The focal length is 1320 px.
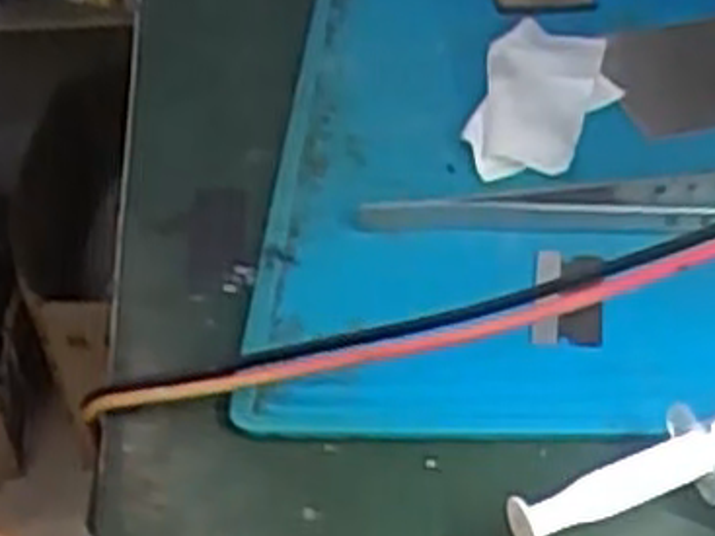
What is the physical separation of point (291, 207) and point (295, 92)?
2.75 inches

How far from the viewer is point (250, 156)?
442mm

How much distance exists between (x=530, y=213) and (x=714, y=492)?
0.111m

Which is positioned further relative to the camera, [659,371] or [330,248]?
[330,248]

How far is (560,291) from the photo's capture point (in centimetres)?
30.6

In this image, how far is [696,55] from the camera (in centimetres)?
45.6

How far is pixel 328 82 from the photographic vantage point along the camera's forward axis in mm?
464

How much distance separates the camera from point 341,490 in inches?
12.89

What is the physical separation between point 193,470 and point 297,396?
0.102ft

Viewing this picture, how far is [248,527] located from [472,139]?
154 mm

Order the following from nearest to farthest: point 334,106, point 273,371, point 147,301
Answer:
1. point 273,371
2. point 147,301
3. point 334,106

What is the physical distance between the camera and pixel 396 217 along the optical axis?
39.6cm

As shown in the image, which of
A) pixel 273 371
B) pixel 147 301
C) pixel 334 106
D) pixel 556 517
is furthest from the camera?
pixel 334 106

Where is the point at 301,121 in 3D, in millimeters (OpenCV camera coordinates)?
(-16, -46, 440)

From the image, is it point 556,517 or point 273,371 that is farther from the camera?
point 273,371

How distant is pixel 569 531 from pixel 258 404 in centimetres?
8.9

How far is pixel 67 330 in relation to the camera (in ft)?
4.062

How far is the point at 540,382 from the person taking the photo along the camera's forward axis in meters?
0.344

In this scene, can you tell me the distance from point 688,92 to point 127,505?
0.769 ft

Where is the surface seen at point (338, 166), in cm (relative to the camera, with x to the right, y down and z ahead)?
(-0.5, -3.1, 42.8)

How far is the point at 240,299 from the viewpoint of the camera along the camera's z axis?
389 mm

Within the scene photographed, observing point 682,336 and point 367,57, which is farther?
point 367,57

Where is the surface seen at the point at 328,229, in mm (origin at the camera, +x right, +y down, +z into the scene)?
(-8, -11, 400)
